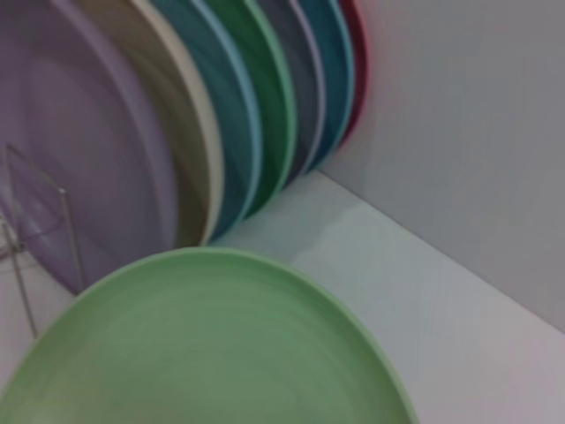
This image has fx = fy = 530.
point 516,408 camera depth (inches): 14
camera range to point 384,53 (inches): 16
camera depth of point 281,143 (inches): 13
depth reading for point 273,108 (inches): 13
point 342,85 z-depth (inches): 15
range to point 249,178 (inches): 13
